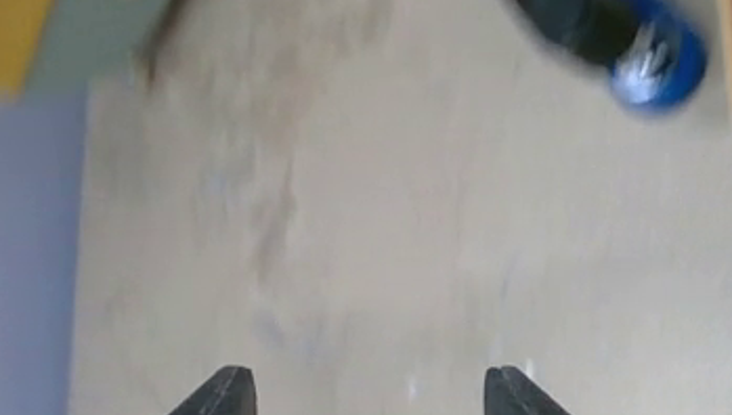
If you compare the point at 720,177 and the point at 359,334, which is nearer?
the point at 720,177

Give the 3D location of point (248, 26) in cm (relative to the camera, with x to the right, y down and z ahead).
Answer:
(-7.4, -11.4, 59.3)

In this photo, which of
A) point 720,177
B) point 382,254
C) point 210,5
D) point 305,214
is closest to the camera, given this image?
point 720,177

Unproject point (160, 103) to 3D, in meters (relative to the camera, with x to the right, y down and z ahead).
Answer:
(-0.149, -0.074, 0.674)

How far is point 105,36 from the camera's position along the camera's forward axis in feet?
2.092

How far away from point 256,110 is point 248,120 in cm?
1.1

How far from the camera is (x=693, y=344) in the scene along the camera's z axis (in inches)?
12.58

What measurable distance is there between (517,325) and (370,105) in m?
0.157

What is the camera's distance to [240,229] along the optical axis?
22.25 inches

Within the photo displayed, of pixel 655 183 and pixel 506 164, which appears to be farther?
pixel 506 164

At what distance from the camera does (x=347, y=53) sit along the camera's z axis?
1.664 feet

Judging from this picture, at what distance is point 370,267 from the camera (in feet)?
1.520

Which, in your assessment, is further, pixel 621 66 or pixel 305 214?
pixel 305 214

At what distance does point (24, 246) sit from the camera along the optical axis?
794mm

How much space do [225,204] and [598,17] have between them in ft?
1.066

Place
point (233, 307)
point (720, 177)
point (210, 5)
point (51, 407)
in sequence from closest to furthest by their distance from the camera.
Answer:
point (720, 177)
point (233, 307)
point (210, 5)
point (51, 407)

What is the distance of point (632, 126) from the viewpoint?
35.6 cm

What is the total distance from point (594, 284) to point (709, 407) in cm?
6.7

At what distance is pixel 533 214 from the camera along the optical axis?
38.7 cm

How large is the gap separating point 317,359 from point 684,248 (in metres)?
0.220

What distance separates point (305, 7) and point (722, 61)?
0.278 m

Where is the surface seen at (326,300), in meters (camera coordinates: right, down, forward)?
(-0.021, 0.050, 0.486)

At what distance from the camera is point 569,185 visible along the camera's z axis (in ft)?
1.229
